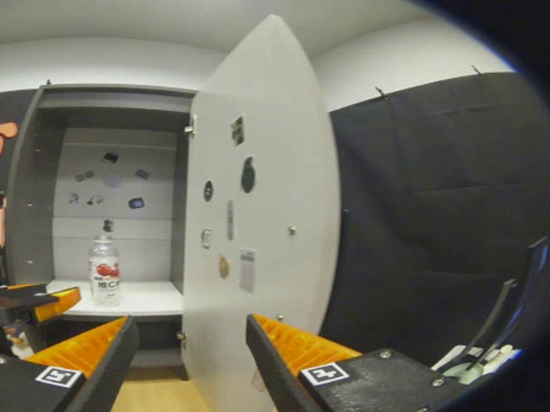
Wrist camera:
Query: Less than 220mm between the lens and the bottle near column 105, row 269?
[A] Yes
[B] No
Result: B
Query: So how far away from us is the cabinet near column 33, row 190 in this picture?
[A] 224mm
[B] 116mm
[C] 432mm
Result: C
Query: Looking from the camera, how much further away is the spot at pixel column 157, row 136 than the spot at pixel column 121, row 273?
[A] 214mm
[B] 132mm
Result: B
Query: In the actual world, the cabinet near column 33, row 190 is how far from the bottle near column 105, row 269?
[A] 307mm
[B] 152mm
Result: A
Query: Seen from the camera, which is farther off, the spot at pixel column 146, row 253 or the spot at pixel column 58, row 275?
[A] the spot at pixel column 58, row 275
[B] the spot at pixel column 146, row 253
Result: B
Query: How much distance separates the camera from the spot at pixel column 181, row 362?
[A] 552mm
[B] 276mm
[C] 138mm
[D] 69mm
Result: A
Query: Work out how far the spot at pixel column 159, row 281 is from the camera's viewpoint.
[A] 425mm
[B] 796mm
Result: B
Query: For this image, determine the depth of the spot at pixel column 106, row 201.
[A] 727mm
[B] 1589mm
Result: A
